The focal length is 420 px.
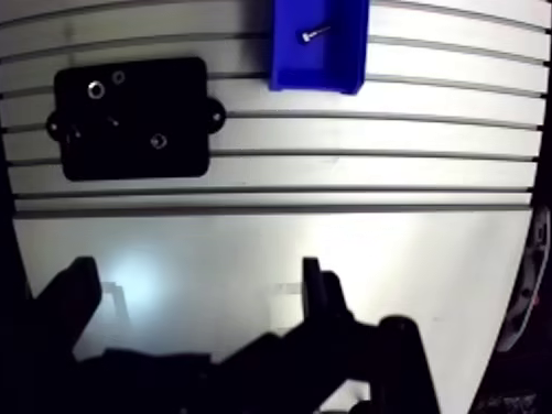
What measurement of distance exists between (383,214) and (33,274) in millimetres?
534

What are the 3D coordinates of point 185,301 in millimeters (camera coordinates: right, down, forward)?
(-133, 139, 605)

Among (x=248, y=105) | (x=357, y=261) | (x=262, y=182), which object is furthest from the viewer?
(x=357, y=261)

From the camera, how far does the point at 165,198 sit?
0.56 m

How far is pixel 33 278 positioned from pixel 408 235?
57.3 cm

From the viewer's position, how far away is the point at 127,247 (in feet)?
1.86

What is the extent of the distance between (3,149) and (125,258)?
244mm

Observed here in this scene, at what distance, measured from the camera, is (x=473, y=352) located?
2.227 feet

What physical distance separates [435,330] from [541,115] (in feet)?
1.28

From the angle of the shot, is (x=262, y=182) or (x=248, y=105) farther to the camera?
(x=262, y=182)

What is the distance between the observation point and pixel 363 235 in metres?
0.58

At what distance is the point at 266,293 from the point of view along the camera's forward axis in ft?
1.99

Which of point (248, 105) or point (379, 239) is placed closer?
point (248, 105)

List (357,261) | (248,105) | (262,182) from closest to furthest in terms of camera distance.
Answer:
1. (248,105)
2. (262,182)
3. (357,261)

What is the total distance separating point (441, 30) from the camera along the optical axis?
1.607 feet

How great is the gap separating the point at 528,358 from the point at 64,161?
92.24 inches

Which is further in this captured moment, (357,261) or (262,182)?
(357,261)

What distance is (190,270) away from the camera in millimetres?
586

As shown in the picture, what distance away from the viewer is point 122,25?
0.47 m

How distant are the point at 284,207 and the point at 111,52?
30.8cm

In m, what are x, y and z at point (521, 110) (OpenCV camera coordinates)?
(0.361, -0.144, 0.535)

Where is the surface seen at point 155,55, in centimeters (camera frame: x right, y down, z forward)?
(-14.9, -18.9, 48.8)

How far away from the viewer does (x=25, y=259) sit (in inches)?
22.12
